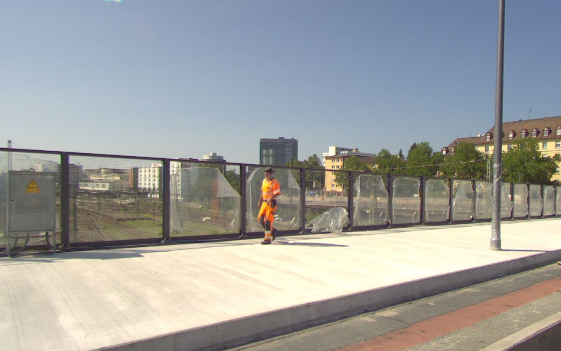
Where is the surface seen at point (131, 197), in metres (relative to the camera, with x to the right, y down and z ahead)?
(-3.11, 0.46, 8.94)

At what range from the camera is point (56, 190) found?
7.73m

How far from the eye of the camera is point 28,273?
20.1 ft

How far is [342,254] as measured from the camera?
8425 mm

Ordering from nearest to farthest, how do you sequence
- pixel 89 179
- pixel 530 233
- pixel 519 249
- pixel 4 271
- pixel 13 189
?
pixel 4 271, pixel 13 189, pixel 89 179, pixel 519 249, pixel 530 233

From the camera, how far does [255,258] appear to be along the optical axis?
25.3 feet

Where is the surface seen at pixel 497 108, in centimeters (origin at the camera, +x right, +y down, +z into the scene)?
(525, -154, 981)

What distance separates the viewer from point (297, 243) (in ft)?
31.5

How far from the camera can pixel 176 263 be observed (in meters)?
7.16

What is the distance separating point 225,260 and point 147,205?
277cm

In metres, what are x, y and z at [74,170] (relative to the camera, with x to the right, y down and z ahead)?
(-3.99, -0.09, 8.34)

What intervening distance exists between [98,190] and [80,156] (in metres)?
0.72

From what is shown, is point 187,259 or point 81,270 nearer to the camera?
point 81,270

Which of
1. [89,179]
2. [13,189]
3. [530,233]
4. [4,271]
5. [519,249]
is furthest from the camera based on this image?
[530,233]

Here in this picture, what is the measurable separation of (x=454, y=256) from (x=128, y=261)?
21.0 ft

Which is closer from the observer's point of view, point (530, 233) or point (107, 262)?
point (107, 262)

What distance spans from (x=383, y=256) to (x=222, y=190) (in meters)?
4.25

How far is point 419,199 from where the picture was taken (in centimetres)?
1527

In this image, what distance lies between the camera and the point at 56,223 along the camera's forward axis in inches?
304

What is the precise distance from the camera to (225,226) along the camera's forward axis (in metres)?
10.2

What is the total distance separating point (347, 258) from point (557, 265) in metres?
5.10

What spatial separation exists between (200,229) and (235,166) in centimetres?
177

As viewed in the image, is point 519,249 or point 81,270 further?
point 519,249
